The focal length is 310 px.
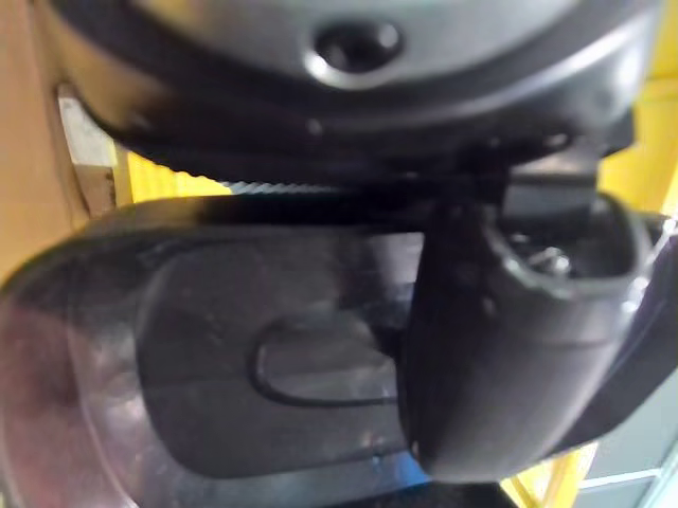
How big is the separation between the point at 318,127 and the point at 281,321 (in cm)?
5.4

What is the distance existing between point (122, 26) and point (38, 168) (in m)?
0.694

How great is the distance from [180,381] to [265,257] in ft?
0.141

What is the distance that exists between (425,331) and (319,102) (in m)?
0.043

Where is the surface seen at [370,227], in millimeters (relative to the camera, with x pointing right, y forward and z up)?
(3, 65, 9)

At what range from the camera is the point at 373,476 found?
12.1cm

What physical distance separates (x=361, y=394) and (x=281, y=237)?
5.9 centimetres

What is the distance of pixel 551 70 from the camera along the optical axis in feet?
0.124

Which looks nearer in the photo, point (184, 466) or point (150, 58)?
point (150, 58)

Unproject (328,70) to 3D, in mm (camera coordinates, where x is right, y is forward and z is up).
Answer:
(-3, 38, 24)

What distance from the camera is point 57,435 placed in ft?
0.243

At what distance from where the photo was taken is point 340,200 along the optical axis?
66 mm

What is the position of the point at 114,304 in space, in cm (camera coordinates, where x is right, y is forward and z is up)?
(-5.4, 7.2, -0.7)

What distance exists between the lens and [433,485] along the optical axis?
13.8cm

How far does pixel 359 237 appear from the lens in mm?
70

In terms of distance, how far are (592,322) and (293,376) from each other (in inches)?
2.82

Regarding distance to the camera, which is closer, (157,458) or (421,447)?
(421,447)

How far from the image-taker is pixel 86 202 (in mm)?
562

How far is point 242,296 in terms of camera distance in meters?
0.078

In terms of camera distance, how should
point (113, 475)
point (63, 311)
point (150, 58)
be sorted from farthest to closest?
point (113, 475) → point (63, 311) → point (150, 58)

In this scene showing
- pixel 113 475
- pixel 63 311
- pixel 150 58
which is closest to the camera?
pixel 150 58

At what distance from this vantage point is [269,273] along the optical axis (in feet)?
0.252

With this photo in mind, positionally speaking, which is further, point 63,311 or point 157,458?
point 157,458
